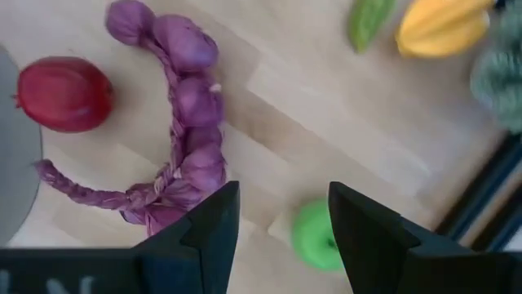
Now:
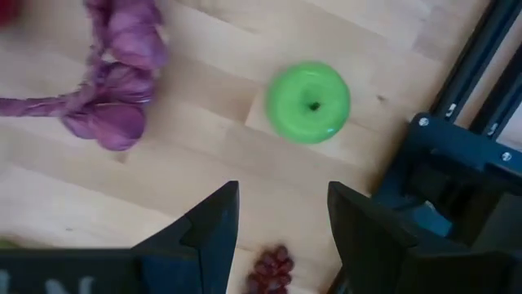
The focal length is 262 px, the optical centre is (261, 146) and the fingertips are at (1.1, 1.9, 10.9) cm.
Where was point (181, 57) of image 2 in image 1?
[233, 174]
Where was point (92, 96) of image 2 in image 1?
[154, 200]
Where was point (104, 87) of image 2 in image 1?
[164, 193]
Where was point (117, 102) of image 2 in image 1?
[170, 204]
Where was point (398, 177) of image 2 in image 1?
out of view
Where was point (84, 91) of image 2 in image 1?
[149, 195]
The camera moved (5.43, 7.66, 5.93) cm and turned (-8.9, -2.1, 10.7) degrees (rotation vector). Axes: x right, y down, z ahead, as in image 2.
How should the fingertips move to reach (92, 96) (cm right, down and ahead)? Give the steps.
In image 1: (154, 200)
Lens distortion: small
With the camera's turn undone = (154, 200) rotated by (8.9, 2.1, -10.7) degrees = (175, 176)
Disparity in x = 175 - 92 = 83 px
Pixels from centre = 175 - 261 = -86 px
Depth = (focal length * move right - pixels from centre * move ahead) / disparity = (262 * 5.43 - (-86) * 5.93) / 83 = (1422.66 - (-509.98)) / 83 = 1932.64 / 83 = 23.3 cm
Right of the camera ≈ -15.2 cm
Down from the camera ≈ -4.4 cm
Offset = (right, down, depth) - fingertips = (-15.2, -4.4, 23.3) - (1.1, 1.9, 10.9) = (-16.3, -6.3, 12.4) cm
If I closed now, would that point be between the fingertips? no
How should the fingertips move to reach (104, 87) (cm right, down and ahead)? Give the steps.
In image 1: (164, 193)
Lens distortion: small
With the camera's turn undone = (164, 193) rotated by (8.9, 2.1, -10.7) degrees = (183, 167)
Disparity in y = 167 - 87 = 80 px
Pixels from centre = 167 - 146 = 21 px
Depth = (focal length * move down - pixels from centre * move ahead) / disparity = (262 * 7.66 - 21 * 5.93) / 80 = (2006.92 - 124.53) / 80 = 1882.39 / 80 = 23.5 cm
Right of the camera = (x - centre x) * depth / focal length = (104 - 261) * 23.5 / 262 = -14.1 cm
Down from the camera = (y - centre y) * depth / focal length = (87 - 146) * 23.5 / 262 = -5.3 cm
Offset = (right, down, depth) - fingertips = (-14.1, -5.3, 23.5) - (1.1, 1.9, 10.9) = (-15.2, -7.2, 12.6) cm
If I closed now, would that point be between the fingertips? no
